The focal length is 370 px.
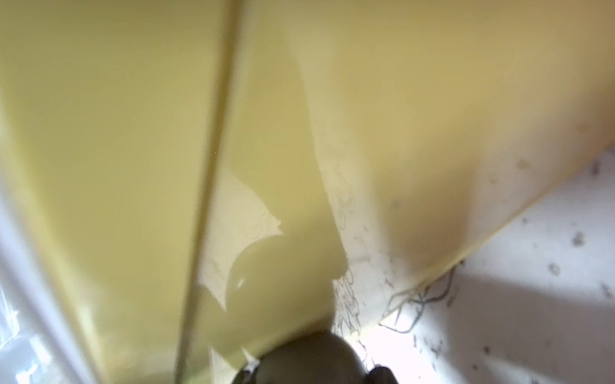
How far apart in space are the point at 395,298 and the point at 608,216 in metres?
0.055

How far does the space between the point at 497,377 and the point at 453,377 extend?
14mm

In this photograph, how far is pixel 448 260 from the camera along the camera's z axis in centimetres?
9.1

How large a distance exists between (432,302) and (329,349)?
0.100ft

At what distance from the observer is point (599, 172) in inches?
2.43

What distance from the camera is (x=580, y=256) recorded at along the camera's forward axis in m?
0.067

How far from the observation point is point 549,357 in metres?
0.074

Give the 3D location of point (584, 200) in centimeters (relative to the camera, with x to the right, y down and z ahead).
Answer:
(4.8, 0.1, 6.5)

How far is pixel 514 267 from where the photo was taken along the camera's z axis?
0.258 ft

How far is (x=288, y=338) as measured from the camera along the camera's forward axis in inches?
3.78

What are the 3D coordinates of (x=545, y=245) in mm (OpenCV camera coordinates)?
(46, 9, 72)

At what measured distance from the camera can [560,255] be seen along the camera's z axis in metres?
0.070

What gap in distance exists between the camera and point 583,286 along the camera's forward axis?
67mm

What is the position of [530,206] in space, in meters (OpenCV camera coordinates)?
(0.044, 0.003, 0.073)

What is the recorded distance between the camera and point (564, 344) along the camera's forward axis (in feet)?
0.235

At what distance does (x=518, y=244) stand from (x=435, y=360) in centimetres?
4.3
